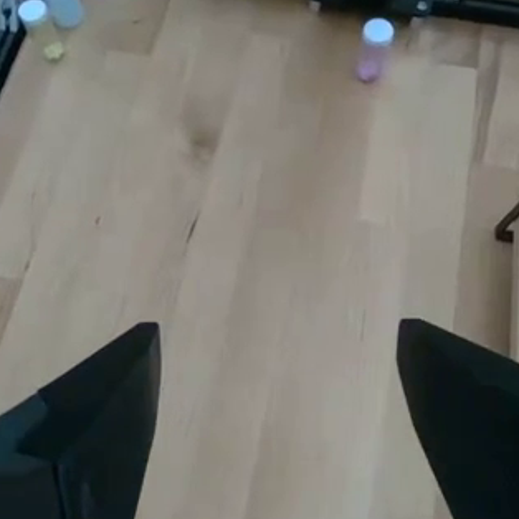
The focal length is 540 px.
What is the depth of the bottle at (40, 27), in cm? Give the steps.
Real span ≈ 6.5 cm
Edges: (27, 0), (57, 60)
Apparent span = √((57 - 27)² + (60 - 0)²) = 67 px
Distance = focal length × real span / apparent span = 540 × 6.5 / 67 = 52.4 cm
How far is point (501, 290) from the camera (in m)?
0.462
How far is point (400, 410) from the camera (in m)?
0.433
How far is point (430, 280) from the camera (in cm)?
46.8
